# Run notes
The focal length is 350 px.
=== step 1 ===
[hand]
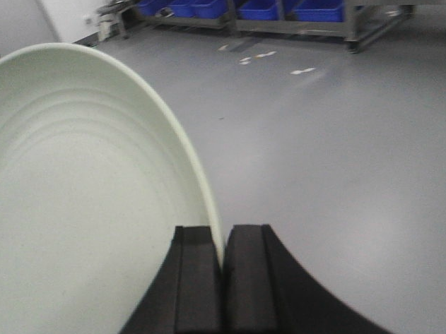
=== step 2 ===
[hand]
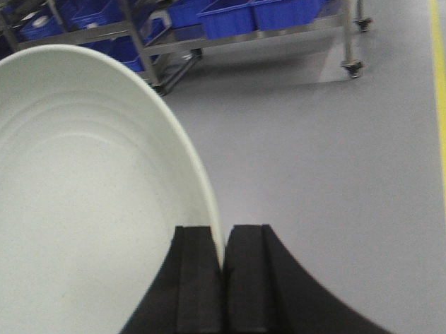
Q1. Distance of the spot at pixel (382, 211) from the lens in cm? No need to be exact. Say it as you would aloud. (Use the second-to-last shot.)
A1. One hundred thirty-two centimetres.

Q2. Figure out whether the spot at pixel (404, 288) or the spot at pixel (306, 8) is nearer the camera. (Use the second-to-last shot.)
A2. The spot at pixel (404, 288).

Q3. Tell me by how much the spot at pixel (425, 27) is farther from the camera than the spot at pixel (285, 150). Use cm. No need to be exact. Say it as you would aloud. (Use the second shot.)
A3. Forty-four centimetres.

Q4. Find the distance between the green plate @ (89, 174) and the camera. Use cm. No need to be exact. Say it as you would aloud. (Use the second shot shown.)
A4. Seventeen centimetres.

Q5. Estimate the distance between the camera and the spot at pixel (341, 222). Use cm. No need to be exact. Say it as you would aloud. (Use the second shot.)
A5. One hundred thirty-three centimetres.

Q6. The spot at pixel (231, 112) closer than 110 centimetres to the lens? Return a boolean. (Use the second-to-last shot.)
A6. False

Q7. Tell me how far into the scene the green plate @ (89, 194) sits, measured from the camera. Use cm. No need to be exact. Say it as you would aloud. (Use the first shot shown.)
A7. Eighteen centimetres.

